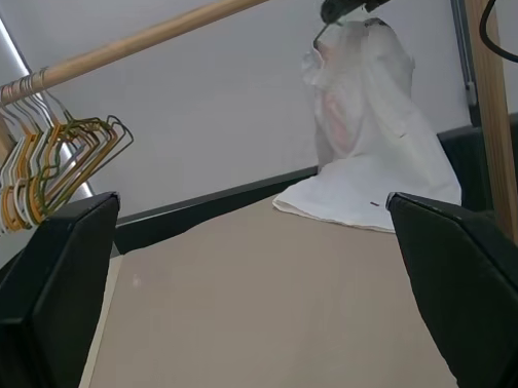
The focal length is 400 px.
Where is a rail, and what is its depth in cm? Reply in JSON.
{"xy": [175, 29], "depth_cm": 62.2}
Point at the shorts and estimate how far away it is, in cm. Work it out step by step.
Position in the image: (365, 132)
Opposite edges: (361, 227), (400, 44)
Size in the image = sqrt((400 - 361)**2 + (227 - 44)**2) = 187 px
Actual size ~ 24.3 cm
Depth = focal length * actual size / size in the image = 400 * 24.3 / 187 = 52.0 cm
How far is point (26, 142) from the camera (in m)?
0.636
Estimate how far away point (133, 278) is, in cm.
58.3
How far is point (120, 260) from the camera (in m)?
0.652
